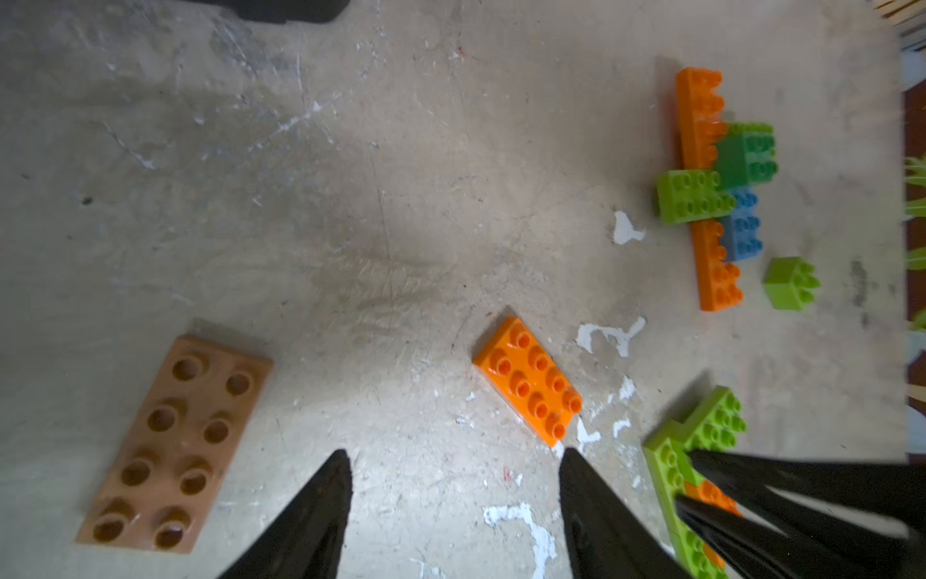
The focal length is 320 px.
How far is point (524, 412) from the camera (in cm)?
16.8
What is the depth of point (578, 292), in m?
0.197
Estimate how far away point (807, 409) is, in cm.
31.4
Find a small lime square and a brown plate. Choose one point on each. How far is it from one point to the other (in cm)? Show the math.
Small lime square: pixel (792, 283), depth ≈ 27.0 cm
Brown plate: pixel (175, 446), depth ≈ 10.9 cm
Gap in the image plane ≈ 37.8 cm
Depth gap = 27.0 - 10.9 = 16.1 cm
Straight-line distance = √(gap in the image plane² + depth gap²) = √(37.8² + 16.1²) = 41.1 cm
